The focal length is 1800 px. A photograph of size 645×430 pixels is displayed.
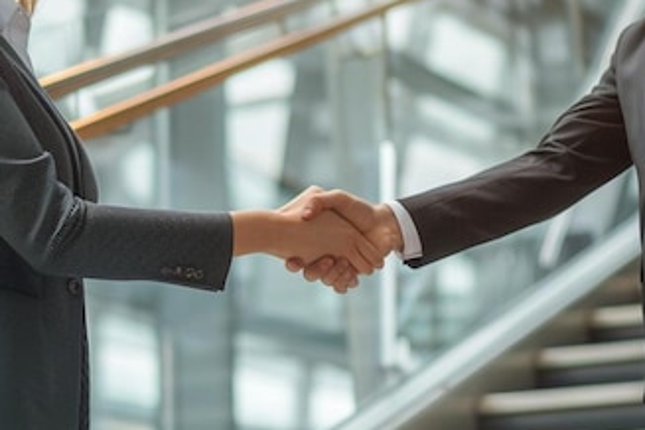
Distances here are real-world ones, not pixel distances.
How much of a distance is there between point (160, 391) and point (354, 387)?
0.65 meters

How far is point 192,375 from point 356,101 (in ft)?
3.62

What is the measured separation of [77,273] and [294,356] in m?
2.81

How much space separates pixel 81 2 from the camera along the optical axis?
22.9ft

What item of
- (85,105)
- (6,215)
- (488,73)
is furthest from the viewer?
(488,73)

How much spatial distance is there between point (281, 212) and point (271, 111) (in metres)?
2.75

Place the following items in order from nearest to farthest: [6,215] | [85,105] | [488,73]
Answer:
[6,215] → [85,105] → [488,73]

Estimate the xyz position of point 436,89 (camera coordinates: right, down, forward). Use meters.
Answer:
(0.38, -0.41, 5.93)

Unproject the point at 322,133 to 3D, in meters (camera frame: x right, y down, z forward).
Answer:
(0.00, -0.23, 5.15)

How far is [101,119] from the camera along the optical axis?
11.3 feet

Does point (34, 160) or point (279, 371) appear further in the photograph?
point (279, 371)

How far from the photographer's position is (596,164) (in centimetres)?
279

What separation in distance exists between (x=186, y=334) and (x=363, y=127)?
3.29 feet

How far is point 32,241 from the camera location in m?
2.00

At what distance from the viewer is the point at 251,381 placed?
4659mm

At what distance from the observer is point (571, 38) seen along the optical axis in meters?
7.28

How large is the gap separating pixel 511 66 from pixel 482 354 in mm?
2038

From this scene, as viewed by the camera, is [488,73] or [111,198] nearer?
[111,198]

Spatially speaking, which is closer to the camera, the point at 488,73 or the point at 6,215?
the point at 6,215

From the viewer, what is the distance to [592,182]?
281cm

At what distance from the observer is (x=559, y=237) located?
642 centimetres

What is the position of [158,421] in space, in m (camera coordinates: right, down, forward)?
(-0.39, 0.49, 4.35)

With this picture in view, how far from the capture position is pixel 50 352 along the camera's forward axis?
204 centimetres
